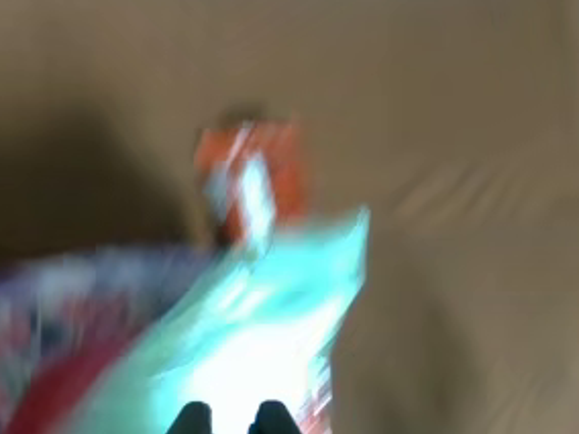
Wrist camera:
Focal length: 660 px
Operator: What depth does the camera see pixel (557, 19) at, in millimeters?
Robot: 716 mm.
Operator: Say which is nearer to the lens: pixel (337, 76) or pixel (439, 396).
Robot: Pixel (337, 76).
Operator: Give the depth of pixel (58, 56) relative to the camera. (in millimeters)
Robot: 228 mm.
